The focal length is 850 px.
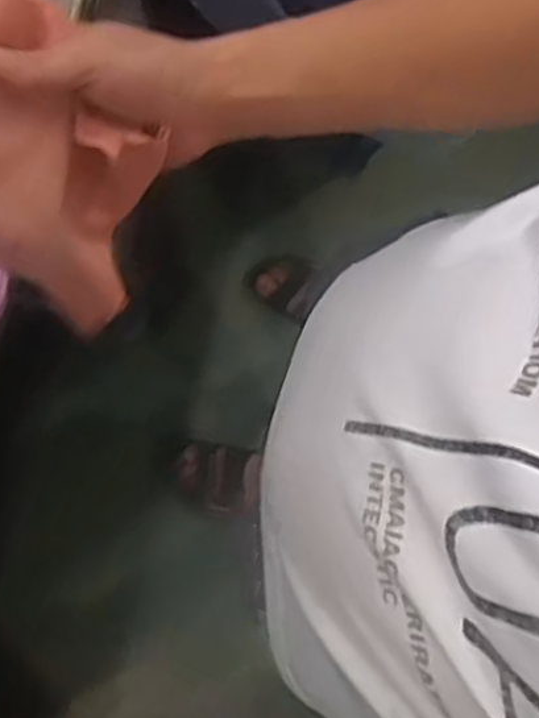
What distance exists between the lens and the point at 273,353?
1.32 m

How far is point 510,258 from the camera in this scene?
1.111 ft

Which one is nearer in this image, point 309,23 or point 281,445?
point 309,23

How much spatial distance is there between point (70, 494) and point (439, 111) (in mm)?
1002

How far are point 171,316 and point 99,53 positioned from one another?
3.038 ft

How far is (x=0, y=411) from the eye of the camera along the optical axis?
1.22m

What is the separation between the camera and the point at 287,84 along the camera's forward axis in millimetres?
389

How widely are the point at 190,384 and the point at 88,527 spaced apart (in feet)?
0.85

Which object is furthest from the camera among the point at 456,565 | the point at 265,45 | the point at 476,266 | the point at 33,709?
the point at 33,709

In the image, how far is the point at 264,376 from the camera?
1.31 m

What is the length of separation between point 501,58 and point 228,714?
3.804ft

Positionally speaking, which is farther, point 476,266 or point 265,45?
point 265,45

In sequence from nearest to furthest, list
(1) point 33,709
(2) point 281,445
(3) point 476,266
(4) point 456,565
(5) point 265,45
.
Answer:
(4) point 456,565, (3) point 476,266, (5) point 265,45, (2) point 281,445, (1) point 33,709

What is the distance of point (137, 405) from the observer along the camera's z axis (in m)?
1.26

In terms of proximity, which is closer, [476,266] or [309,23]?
[476,266]

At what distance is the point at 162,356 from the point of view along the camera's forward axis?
1.27 m

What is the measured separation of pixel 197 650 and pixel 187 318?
19.15 inches

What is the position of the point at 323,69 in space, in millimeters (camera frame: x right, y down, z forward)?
(25, -136, 387)

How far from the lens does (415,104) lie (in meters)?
0.39

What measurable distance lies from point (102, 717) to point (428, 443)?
112.9cm

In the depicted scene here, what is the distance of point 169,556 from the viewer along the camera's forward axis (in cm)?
131.5

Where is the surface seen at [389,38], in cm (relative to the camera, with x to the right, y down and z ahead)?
(5.5, -14.7, 38.1)

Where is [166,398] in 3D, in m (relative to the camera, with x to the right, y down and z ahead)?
(-0.156, 0.054, 1.276)
